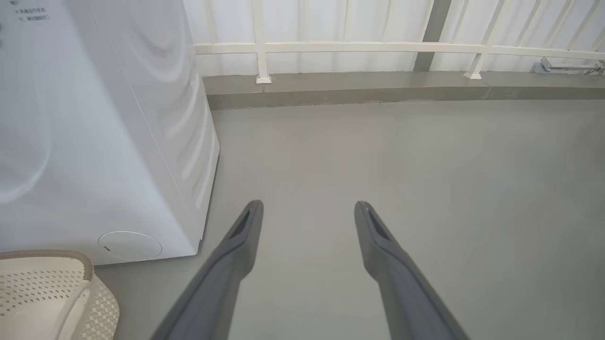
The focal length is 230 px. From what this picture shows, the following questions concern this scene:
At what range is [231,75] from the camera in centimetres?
120.0

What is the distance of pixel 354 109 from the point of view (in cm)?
110.0

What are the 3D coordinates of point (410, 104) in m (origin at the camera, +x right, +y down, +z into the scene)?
(0.545, -0.422, 1.150)

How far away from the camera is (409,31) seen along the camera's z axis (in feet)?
3.852

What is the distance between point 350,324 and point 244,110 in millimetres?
970

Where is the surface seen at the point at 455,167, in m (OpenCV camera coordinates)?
(0.527, -0.073, 0.785)

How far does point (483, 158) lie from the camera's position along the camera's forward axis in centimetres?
82.8

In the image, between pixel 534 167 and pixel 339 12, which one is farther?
pixel 339 12

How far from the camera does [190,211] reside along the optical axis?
488mm

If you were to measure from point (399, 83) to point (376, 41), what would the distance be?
0.772ft

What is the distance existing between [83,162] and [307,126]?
775 millimetres

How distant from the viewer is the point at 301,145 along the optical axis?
0.878 m

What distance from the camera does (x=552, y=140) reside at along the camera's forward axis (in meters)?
0.928

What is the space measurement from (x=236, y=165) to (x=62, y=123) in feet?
1.687

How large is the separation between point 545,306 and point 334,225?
1.562 feet

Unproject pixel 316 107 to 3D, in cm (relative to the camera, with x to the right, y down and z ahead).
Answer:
(7.3, -39.0, 111.4)

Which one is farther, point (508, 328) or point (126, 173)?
point (508, 328)

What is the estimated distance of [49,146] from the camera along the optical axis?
0.966ft

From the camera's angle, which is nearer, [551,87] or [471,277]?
[471,277]

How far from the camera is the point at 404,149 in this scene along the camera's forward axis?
858 mm

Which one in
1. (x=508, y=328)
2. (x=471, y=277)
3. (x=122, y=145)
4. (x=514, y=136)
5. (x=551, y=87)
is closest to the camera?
(x=122, y=145)

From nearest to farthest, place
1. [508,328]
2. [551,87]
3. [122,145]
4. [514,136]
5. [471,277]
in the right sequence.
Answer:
[122,145] < [508,328] < [471,277] < [514,136] < [551,87]

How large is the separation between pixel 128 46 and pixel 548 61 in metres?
2.135
